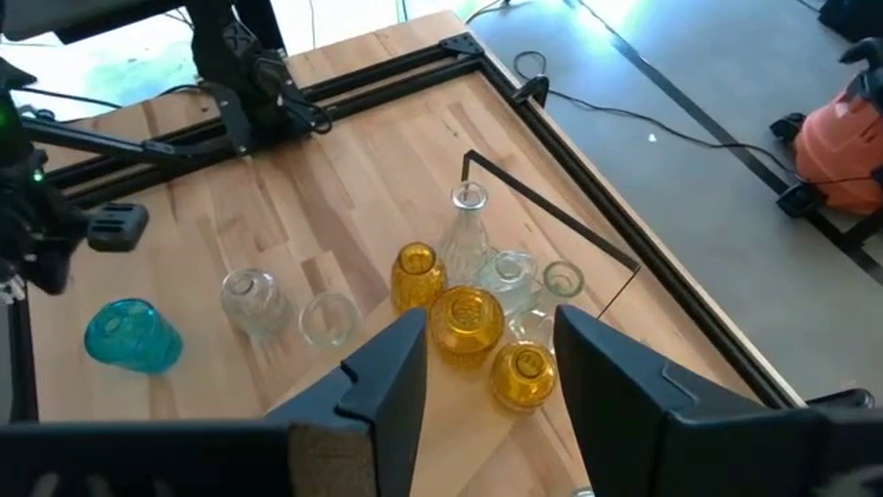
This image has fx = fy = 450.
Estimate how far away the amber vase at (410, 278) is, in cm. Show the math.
Real size ≈ 5.2 cm
Edge pixels: (391, 278), (444, 278)
Apparent size = 444 - 391 = 53 px
Distance from the camera = focal length · real size / apparent size = 450 · 5.2 / 53 = 44.2 cm
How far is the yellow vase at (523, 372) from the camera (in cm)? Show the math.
Real size ≈ 6.2 cm
Edge pixels: (523, 341), (523, 410)
Apparent size = 410 - 341 = 69 px
Distance from the camera = focal length · real size / apparent size = 450 · 6.2 / 69 = 40.4 cm
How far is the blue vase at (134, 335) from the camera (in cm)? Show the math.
Real size ≈ 6.8 cm
Edge pixels: (126, 367), (144, 302)
Apparent size = √((144 - 126)² + (367 - 302)²) = 67 px
Distance from the camera = focal length · real size / apparent size = 450 · 6.8 / 67 = 45.7 cm
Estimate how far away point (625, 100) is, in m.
2.027
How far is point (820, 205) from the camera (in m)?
1.652
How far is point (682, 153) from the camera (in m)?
1.863
